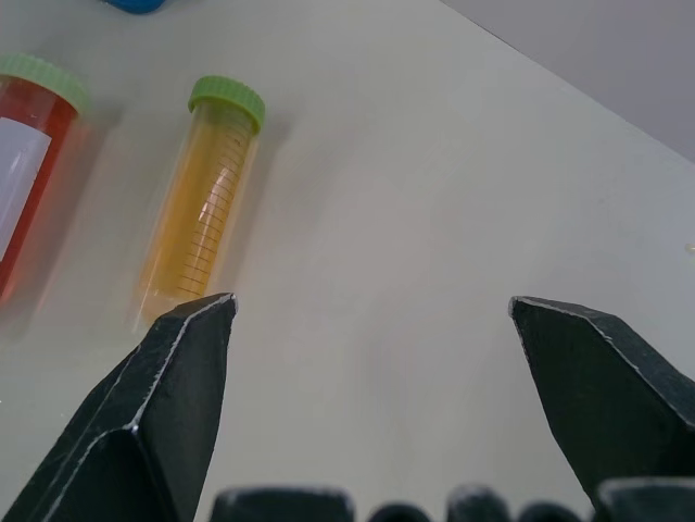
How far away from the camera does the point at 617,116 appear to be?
281mm

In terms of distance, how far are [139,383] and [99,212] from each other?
0.167 meters

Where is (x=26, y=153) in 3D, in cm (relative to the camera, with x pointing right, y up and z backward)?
(-13.1, 4.4, -17.6)

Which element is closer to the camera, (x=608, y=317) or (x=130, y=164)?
(x=608, y=317)

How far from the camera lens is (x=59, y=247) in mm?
192

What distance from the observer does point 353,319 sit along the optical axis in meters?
0.207

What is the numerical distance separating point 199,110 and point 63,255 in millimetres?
90

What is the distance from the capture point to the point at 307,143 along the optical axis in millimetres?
230

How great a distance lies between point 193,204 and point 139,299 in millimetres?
50

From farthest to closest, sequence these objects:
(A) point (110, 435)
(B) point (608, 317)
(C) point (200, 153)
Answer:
(C) point (200, 153), (B) point (608, 317), (A) point (110, 435)

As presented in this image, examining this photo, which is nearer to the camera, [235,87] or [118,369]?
[118,369]

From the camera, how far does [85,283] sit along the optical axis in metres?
0.190

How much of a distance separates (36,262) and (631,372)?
8.64 inches

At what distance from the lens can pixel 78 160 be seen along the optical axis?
204mm

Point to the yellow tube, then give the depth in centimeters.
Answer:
(206,207), 19.0 centimeters

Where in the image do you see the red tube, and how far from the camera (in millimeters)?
(27, 163), 176 millimeters

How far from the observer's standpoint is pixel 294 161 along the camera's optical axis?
226 mm

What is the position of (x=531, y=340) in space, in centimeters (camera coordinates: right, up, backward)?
(4.2, -1.8, -9.3)

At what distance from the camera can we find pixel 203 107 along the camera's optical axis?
192mm
